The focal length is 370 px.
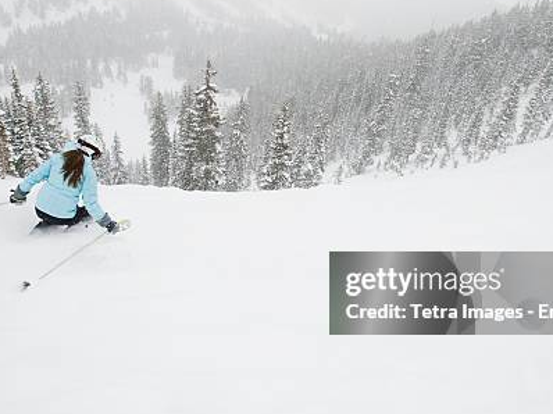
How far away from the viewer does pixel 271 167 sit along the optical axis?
2920 cm

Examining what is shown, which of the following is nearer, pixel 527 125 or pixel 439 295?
pixel 439 295

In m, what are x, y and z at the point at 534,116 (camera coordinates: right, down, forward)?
(46.21, -16.62, 70.03)

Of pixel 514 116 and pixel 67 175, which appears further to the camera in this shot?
pixel 514 116

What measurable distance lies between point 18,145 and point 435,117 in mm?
76568

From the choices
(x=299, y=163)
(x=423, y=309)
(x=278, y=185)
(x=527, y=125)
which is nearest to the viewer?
(x=423, y=309)

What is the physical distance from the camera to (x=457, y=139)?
3013 inches

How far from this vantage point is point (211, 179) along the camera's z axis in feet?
96.5

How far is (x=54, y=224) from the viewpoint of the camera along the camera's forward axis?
6.07 meters

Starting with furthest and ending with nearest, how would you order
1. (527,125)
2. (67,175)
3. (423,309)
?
(527,125), (67,175), (423,309)

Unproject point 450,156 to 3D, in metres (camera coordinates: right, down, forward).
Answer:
(32.57, -9.74, 72.51)

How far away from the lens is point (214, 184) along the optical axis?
29889 mm

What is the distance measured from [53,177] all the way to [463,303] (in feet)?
20.1

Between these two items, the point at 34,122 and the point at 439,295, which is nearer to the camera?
the point at 439,295

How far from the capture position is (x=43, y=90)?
3754 cm

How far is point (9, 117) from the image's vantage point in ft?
102

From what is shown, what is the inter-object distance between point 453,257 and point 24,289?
5.76m

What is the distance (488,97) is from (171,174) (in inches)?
2671

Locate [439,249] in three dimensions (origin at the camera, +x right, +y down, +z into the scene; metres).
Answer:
(2.39, 0.61, 5.75)

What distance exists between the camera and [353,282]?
5.25 meters

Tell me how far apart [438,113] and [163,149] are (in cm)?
6033

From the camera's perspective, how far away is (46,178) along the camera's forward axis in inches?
243

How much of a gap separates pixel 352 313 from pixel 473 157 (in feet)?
242
